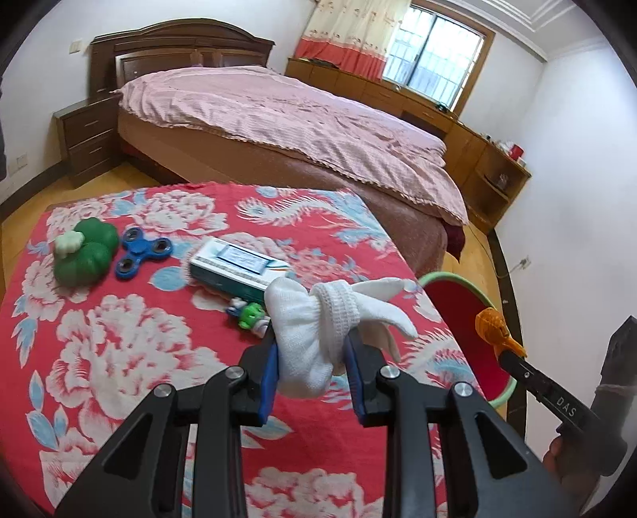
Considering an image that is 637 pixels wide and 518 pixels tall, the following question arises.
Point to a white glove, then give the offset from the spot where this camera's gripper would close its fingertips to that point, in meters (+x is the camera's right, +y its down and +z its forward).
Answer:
(319,331), offset (0.002, -0.005, -0.026)

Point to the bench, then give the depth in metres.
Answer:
(120, 359), 0.144 metres

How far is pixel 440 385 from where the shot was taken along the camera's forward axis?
211mm

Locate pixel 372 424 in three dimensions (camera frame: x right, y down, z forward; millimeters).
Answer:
(18, 53, 66)

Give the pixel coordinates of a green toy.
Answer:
(86, 251)

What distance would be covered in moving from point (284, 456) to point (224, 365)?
0.087 metres

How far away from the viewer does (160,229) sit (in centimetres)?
25.0

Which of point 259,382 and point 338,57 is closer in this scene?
point 259,382

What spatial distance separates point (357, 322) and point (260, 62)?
3.039 m

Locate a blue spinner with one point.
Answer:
[141,251]

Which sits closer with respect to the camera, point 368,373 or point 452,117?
point 368,373

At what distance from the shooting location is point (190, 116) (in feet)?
2.627

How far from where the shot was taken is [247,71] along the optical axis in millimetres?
1649

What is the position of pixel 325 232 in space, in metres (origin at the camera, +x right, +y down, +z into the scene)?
(0.013, -0.043, 0.332)

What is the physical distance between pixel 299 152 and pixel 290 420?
2.466 ft

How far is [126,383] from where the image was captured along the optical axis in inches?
5.28

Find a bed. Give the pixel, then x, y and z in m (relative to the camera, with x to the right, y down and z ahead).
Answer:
(279, 120), at (-0.139, -0.545, 0.810)

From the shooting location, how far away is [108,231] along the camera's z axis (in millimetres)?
196

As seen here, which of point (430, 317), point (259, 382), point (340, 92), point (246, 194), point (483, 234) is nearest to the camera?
point (259, 382)

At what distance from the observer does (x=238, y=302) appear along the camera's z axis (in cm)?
20.5

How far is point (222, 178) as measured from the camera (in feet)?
2.868

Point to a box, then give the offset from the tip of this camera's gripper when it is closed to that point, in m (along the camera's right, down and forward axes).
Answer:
(235,265), offset (-0.074, -0.033, 0.088)

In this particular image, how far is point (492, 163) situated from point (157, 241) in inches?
110.01
